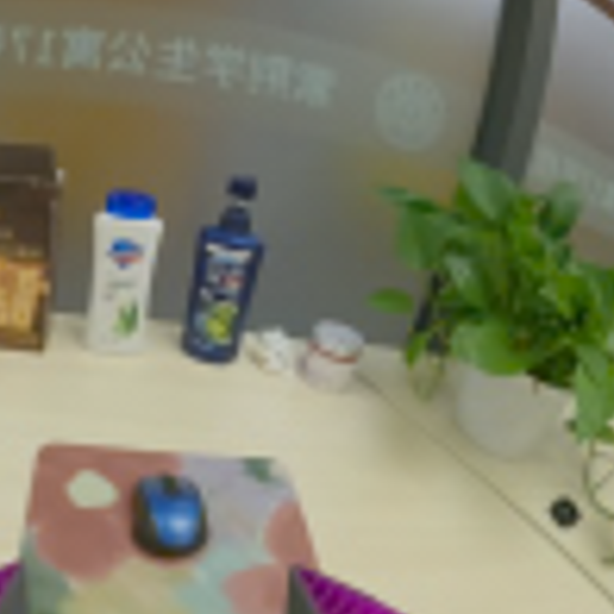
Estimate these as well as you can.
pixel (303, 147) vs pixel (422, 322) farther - pixel (422, 322)
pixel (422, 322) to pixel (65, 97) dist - 701 mm
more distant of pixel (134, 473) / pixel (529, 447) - pixel (529, 447)
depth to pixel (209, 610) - 376 mm
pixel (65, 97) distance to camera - 681 mm
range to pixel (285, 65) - 741 mm
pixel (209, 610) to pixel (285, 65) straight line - 689 mm
